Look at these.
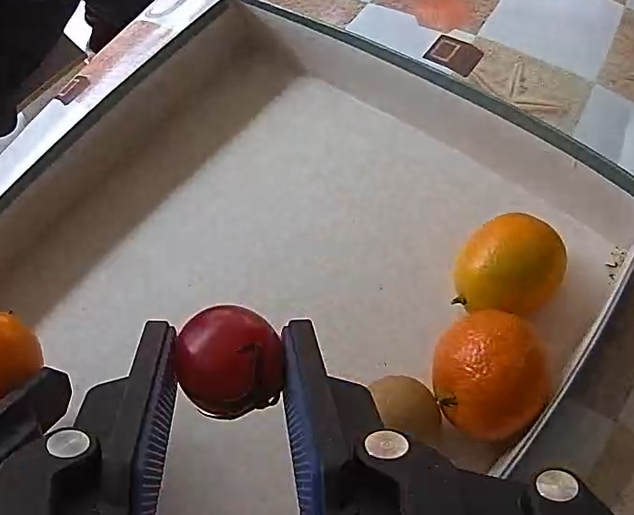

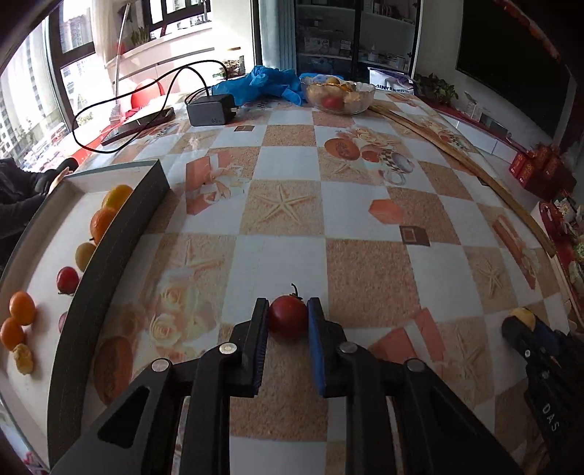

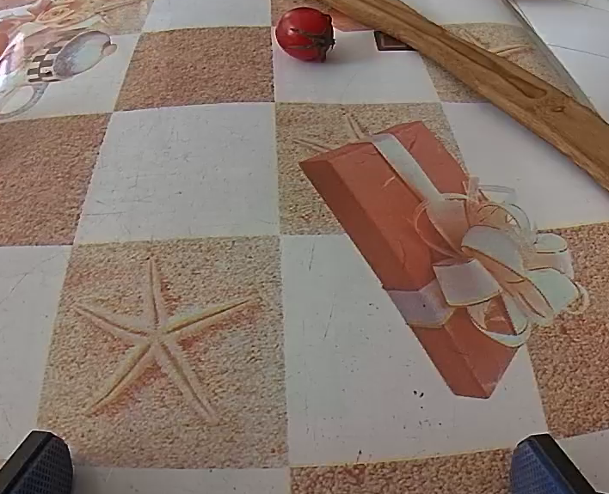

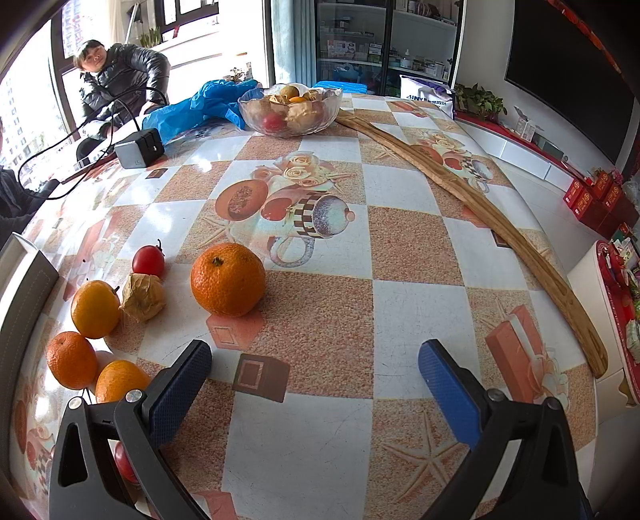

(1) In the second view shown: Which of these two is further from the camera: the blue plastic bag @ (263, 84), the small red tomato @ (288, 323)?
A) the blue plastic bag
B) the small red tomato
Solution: A
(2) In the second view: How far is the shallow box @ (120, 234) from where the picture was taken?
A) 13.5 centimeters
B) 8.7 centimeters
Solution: A
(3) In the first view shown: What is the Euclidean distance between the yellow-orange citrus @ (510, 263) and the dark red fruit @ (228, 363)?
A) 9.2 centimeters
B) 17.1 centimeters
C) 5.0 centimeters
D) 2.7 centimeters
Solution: A
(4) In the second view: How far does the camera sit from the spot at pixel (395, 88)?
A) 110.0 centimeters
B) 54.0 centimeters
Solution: A
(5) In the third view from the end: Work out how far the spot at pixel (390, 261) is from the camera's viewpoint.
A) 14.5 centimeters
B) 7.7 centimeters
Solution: A
